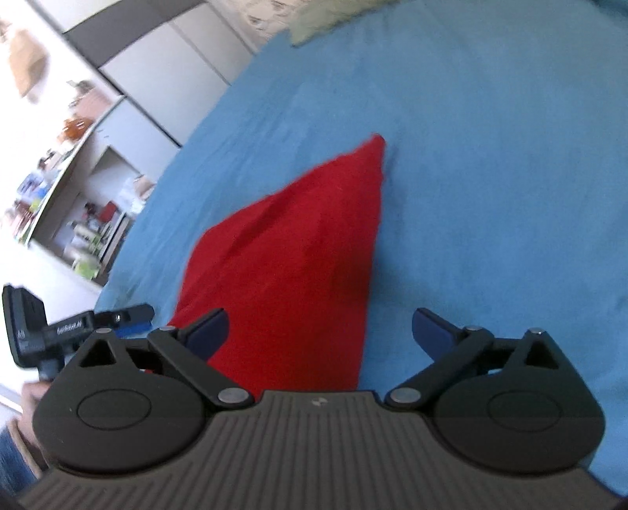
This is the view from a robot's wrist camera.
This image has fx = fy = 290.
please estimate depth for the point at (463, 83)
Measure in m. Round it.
0.27
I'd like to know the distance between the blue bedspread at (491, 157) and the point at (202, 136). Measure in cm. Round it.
71
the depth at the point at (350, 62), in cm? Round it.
49
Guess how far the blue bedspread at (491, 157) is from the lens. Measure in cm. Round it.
21
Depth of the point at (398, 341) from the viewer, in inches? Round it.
7
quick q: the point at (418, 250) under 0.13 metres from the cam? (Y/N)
N
